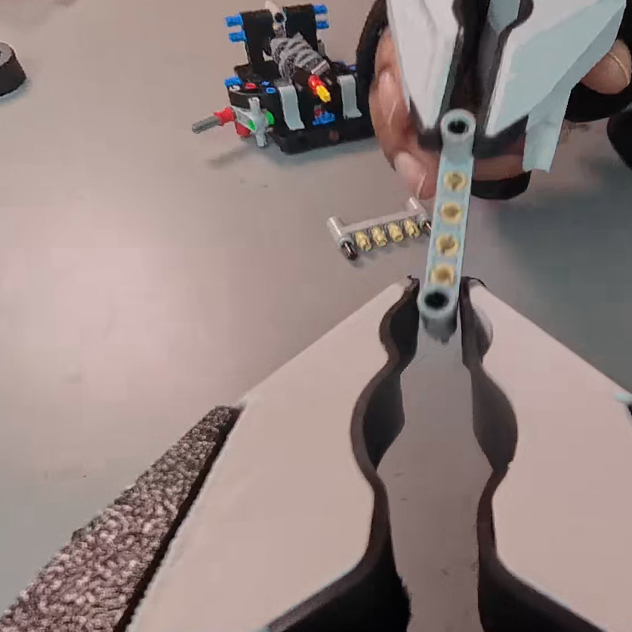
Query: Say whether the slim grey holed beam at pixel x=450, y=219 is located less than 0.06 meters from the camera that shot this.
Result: No.
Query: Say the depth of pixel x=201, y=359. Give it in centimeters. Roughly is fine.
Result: 25 centimeters.
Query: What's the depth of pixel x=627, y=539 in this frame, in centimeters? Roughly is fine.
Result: 7 centimeters.
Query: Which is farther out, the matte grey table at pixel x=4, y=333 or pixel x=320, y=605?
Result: The matte grey table at pixel x=4, y=333.
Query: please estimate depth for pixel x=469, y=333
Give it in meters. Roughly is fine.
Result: 0.12 meters.
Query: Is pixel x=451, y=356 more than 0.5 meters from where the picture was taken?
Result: No.
